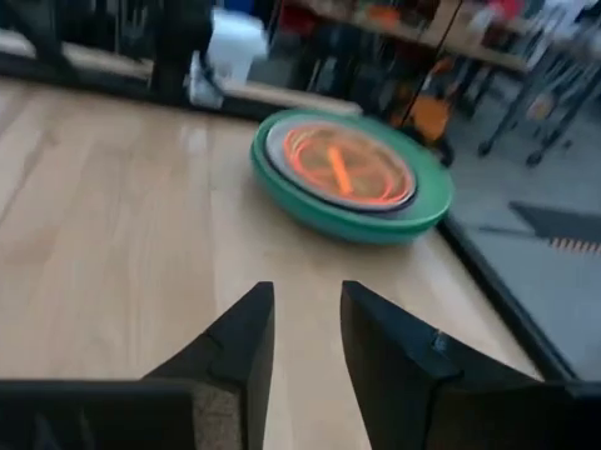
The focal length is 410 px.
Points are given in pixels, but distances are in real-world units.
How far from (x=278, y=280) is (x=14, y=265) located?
0.218m

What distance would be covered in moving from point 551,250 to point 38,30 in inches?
98.98

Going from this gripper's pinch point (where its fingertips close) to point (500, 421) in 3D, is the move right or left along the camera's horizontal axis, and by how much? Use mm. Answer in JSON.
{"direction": "right", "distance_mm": 21}

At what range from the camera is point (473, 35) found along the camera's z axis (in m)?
2.597

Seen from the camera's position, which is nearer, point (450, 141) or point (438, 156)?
point (438, 156)

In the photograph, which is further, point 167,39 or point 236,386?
point 167,39

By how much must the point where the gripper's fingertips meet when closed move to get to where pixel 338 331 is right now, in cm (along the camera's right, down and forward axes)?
(3.1, 7.2, 23.9)

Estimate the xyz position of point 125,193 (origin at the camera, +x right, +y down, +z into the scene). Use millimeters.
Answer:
(-182, -33, 407)

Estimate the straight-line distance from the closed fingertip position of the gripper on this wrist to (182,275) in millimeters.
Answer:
256

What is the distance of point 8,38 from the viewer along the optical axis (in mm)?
591

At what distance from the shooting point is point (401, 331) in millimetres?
76

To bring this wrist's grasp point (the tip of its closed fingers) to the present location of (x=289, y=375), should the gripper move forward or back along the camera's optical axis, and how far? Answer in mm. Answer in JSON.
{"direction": "forward", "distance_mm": 189}

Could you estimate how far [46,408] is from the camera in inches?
1.30

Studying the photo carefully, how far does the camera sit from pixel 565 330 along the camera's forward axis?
5.868 ft

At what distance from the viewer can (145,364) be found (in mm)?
268

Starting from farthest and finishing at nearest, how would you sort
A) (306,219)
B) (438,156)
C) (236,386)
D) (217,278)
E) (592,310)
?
(438,156), (592,310), (306,219), (217,278), (236,386)

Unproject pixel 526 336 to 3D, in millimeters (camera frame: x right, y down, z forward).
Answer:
(218, 109, 410)

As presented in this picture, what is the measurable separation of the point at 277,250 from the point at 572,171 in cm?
382.7

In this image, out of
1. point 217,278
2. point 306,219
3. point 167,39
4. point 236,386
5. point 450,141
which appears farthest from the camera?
point 450,141

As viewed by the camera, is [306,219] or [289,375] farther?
[306,219]

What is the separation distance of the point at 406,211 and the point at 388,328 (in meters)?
0.382

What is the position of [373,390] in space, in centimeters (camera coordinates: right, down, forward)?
(1.4, 3.3, 8.3)

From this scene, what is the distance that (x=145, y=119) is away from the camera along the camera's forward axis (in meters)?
0.546

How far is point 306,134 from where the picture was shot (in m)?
0.498

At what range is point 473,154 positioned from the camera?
3162mm

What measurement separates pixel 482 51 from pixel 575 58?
1019 mm

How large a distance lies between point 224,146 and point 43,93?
25.8cm
